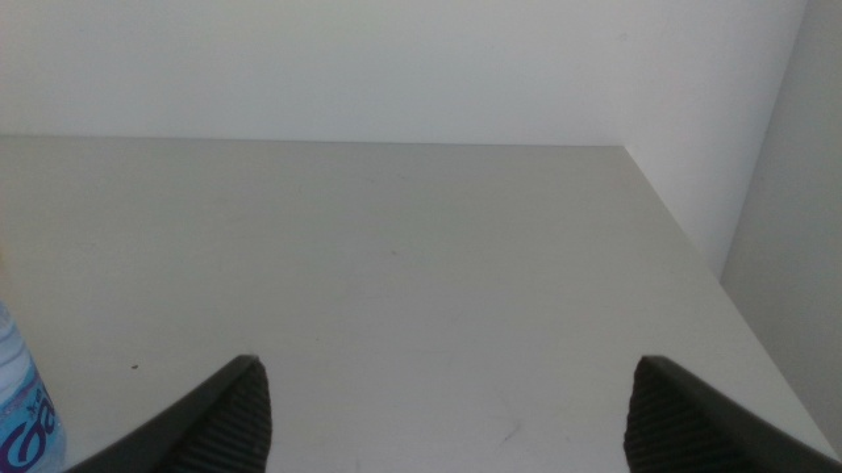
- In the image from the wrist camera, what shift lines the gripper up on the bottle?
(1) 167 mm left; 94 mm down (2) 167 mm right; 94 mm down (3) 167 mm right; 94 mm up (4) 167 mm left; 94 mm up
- 1
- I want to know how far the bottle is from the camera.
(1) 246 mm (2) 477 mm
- 1
